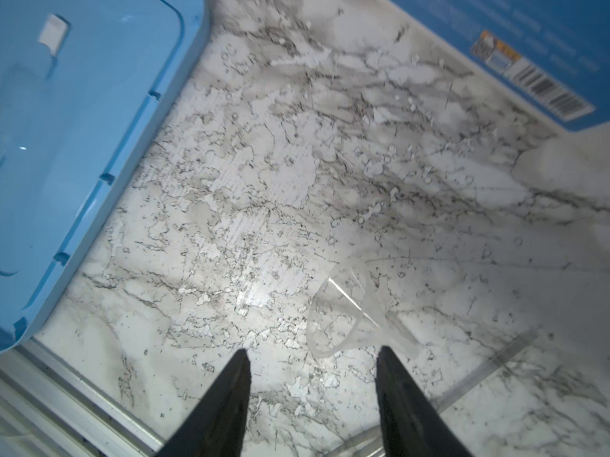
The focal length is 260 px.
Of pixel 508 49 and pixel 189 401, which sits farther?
pixel 189 401

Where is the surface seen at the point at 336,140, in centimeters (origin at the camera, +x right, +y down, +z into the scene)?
(2.4, -6.4, 19.4)

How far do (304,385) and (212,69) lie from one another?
24.7 cm

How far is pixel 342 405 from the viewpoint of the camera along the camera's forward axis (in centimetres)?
20.0

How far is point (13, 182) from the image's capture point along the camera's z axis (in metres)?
0.223

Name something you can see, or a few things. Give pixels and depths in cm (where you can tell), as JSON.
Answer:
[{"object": "table", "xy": [249, 198], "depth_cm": 20.4}, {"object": "clear rod", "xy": [488, 372]}, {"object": "clear funnel", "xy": [343, 313]}, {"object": "lid", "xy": [53, 158], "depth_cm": 21.8}]

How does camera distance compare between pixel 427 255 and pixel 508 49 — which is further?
pixel 427 255

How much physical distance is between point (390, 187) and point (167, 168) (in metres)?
0.180

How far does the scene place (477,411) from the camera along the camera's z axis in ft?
0.615

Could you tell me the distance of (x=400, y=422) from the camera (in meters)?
0.071

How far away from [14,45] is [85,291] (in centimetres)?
21.0

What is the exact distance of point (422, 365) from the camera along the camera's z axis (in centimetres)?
19.1

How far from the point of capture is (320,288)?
199mm

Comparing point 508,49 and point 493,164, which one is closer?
point 508,49

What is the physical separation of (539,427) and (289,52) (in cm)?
31.7

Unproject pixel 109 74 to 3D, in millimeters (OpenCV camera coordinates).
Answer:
(-161, -120, 210)

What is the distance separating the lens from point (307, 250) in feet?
0.655

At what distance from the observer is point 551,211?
6.97 inches
